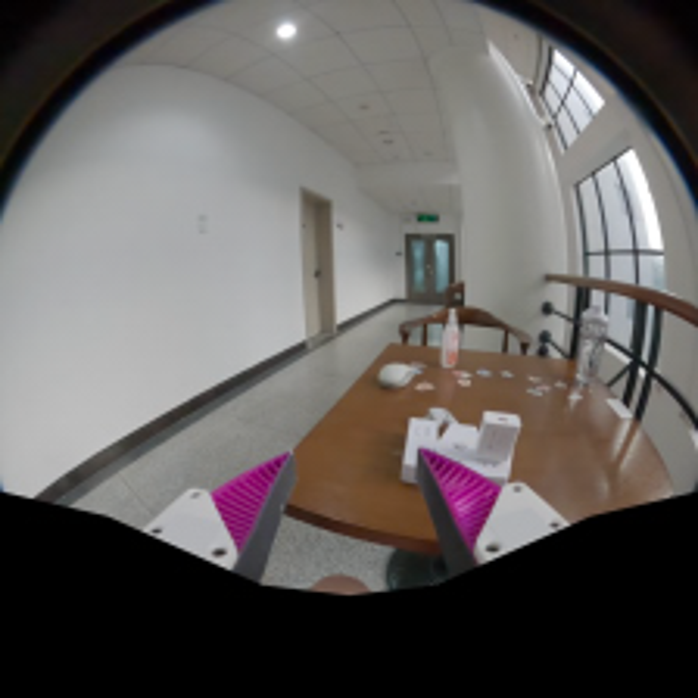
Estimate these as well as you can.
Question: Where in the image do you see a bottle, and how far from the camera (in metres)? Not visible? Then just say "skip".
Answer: <453, 334>, 0.65 m

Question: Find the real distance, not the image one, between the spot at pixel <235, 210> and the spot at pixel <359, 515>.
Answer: 2.54 m.

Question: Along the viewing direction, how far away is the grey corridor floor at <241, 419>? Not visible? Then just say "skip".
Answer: 1.78 m.

